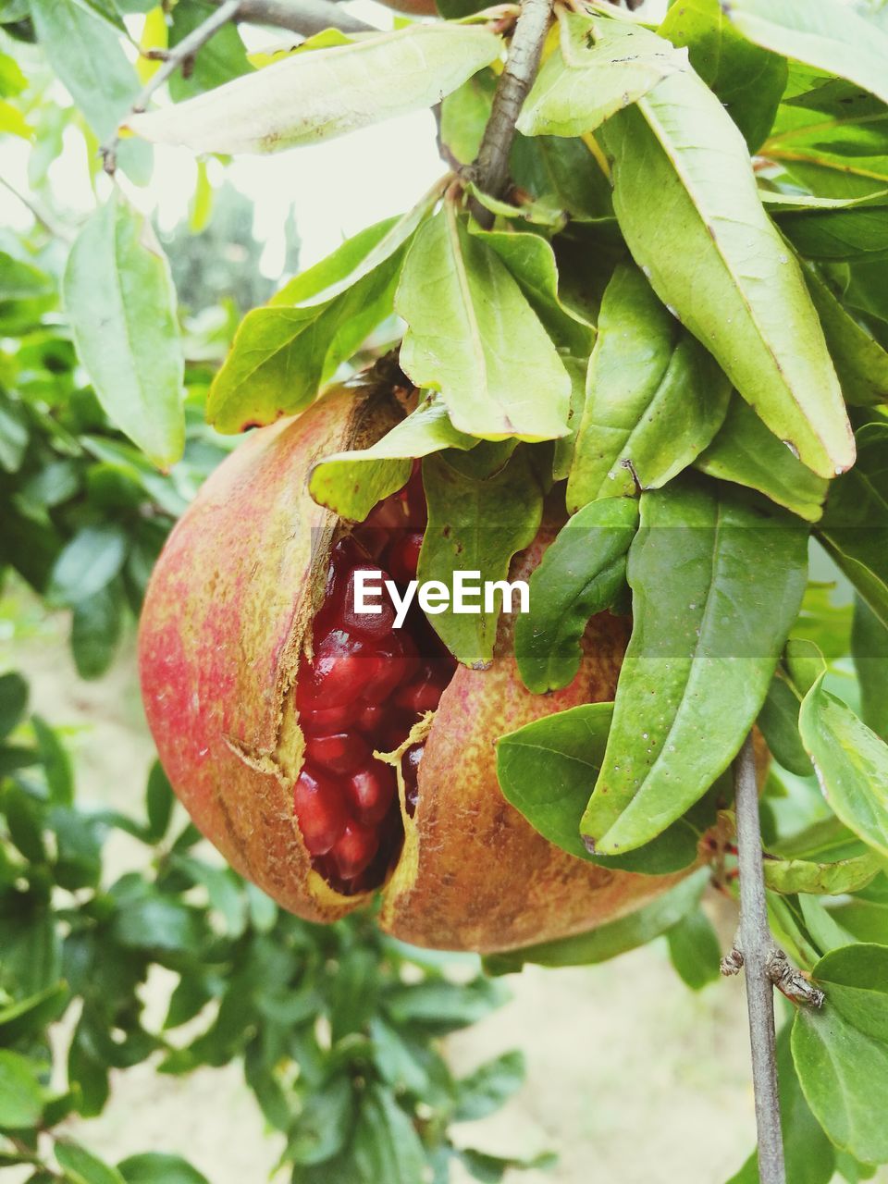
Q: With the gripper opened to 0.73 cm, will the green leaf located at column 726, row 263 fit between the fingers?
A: No.
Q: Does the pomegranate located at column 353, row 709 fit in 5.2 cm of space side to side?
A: No.
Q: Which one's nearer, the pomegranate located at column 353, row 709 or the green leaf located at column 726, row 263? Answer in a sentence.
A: The closer one is the green leaf.
